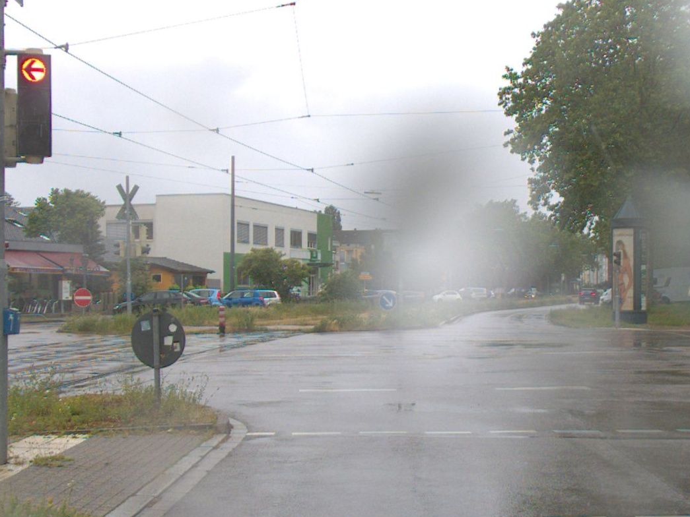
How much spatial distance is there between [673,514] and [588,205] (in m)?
54.3

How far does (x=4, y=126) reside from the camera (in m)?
8.93

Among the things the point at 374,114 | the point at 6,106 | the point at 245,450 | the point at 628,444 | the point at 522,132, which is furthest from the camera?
the point at 522,132

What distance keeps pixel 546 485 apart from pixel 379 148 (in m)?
28.4

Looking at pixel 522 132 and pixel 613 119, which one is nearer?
pixel 613 119

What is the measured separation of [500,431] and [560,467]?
2027mm

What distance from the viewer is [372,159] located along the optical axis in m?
35.9

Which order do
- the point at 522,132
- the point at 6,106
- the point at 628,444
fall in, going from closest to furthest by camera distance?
the point at 6,106 → the point at 628,444 → the point at 522,132

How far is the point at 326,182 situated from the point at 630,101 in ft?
89.9

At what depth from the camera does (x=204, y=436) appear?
10.5 metres

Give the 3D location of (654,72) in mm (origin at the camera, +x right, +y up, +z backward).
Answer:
(14677, 8433, -50179)

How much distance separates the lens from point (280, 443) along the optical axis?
1016 cm

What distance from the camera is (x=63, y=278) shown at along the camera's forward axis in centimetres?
7391

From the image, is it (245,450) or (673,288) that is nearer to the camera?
(245,450)

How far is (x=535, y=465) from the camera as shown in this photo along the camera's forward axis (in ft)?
29.7

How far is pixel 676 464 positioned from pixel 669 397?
18.6 feet

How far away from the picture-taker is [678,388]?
15742 mm

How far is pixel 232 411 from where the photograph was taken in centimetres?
1292

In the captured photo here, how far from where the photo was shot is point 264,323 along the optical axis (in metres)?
42.3

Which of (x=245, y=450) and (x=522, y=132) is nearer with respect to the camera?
(x=245, y=450)

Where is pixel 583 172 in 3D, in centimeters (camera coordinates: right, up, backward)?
(1105, 380, -4904)

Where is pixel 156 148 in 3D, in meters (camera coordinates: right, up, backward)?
(-1.63, 0.91, -9.34)

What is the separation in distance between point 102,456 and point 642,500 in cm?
450
